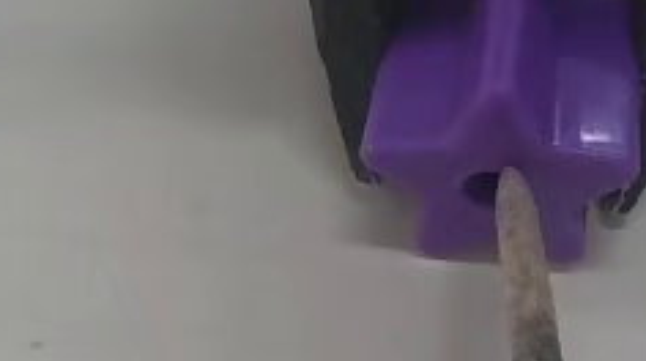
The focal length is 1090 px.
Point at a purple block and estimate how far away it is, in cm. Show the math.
Location: (510, 67)
Edge pixels: (377, 81), (640, 97)
Apparent size = sqrt((640 - 377)^2 + (97 - 81)^2) = 263 px
Actual size: about 3.1 cm
Depth = focal length * actual size / apparent size = 1090 * 3.1 / 263 = 12.8 cm
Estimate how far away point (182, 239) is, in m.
0.137
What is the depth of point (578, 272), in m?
0.138
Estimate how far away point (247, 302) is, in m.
0.133
